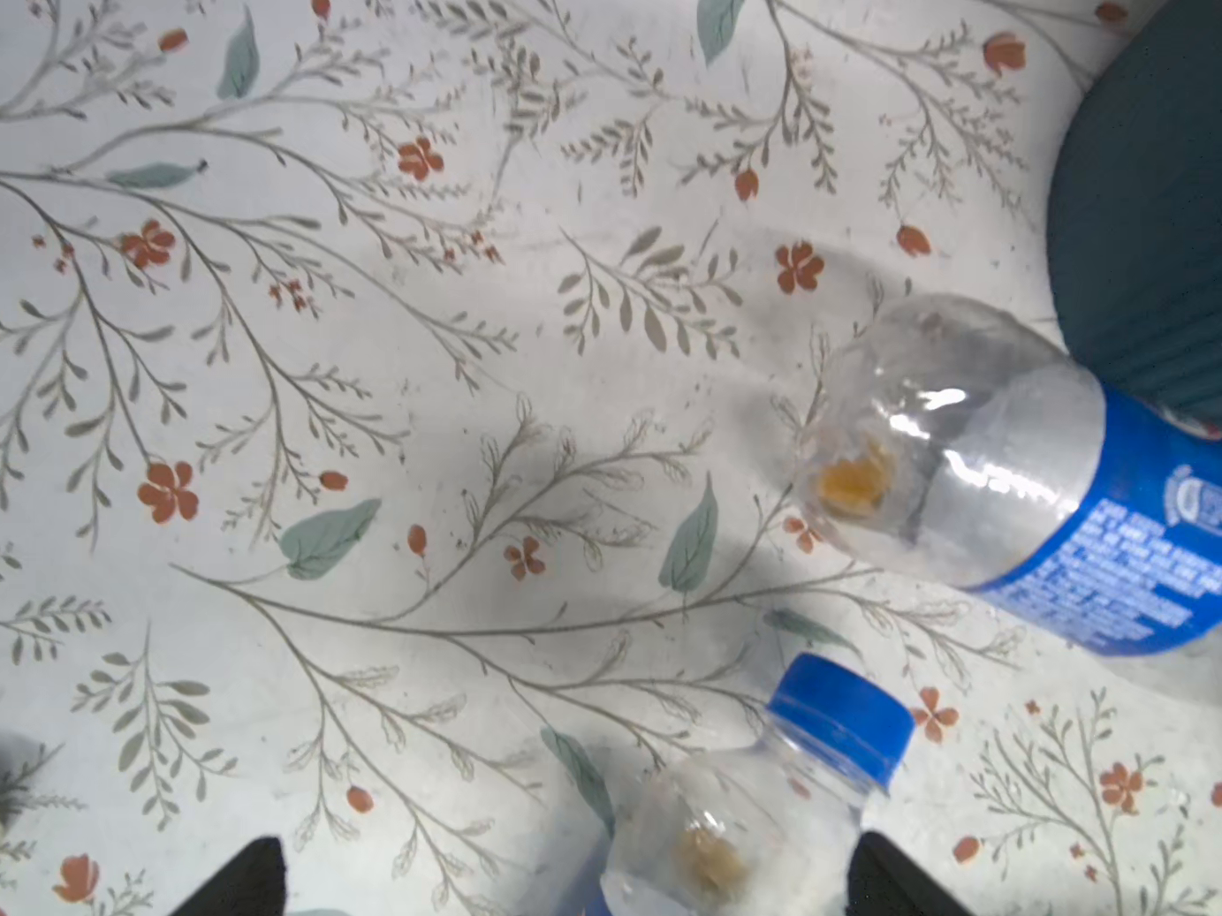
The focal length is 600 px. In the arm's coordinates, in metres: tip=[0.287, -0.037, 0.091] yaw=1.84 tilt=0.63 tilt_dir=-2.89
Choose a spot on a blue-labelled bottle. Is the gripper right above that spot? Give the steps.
Blue-labelled bottle: pixel (1190, 549)
Where the gripper would land: (554, 767)
Offset right in the picture ≈ 0.133 m
Offset up in the picture ≈ 0.051 m
Picture right, in the arm's axes = (cos(yaw), sin(yaw)) = (cos(1.84), sin(1.84)) = (-0.266, 0.964)
Picture up, in the arm's axes = (-sin(yaw), cos(yaw)) = (-0.964, -0.266)
Move = offset right × picture right + offset up × picture up = 0.133 × (-0.266, 0.964) + 0.051 × (-0.964, -0.266) = (-0.085, 0.115) m
Goal = tip + move = (0.287, -0.037) + (-0.085, 0.115) = (0.202, 0.078) m
Length of the move = √((-0.085)² + 0.115²) = 0.143 m
Lined up (within 0.02 m)? 0.143 ≥ 0.02, so no
